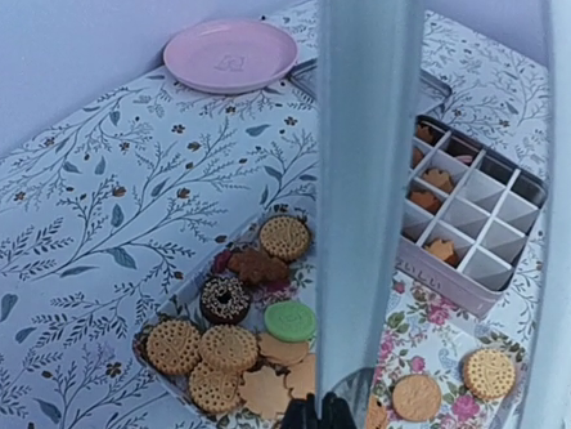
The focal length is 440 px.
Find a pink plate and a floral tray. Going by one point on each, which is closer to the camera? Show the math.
Pink plate: pixel (226, 57), depth ≈ 63.2 cm
Floral tray: pixel (430, 334), depth ≈ 37.2 cm
Depths: 37.2 < 63.2
Answer: floral tray
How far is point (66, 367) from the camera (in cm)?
31.4
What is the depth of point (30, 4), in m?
0.404
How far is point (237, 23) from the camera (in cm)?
67.2
